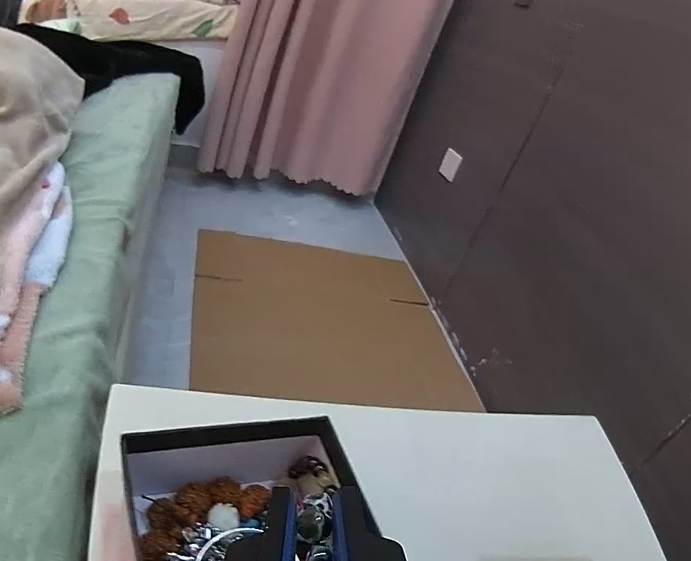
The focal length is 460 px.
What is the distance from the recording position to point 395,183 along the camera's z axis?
1.69 m

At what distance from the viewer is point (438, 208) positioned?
4.600 feet

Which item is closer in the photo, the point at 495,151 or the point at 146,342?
the point at 146,342

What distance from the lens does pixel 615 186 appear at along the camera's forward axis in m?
0.79

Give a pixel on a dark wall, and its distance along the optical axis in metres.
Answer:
(642, 201), 0.728 metres

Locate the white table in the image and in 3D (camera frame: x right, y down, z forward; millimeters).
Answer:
(493,498), at (109, 148, 285)

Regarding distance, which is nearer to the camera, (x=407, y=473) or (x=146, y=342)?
(x=407, y=473)

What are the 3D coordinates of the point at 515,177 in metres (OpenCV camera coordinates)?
(0.427, -0.276, 1.090)

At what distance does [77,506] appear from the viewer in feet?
0.66

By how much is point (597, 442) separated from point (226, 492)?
1.145 ft

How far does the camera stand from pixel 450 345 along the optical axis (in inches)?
47.80

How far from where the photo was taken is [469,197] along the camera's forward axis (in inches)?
49.71

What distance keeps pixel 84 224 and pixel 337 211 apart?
131.3 centimetres

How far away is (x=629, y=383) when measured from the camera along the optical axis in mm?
694

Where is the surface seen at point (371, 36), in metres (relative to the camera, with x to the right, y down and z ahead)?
(0.100, -0.842, 1.403)

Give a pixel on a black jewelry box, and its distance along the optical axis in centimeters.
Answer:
(234,435), 20.0 centimeters

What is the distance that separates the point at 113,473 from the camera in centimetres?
20.8

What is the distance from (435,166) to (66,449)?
139.8 centimetres

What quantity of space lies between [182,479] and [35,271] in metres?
0.23

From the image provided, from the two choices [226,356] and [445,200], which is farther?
[445,200]
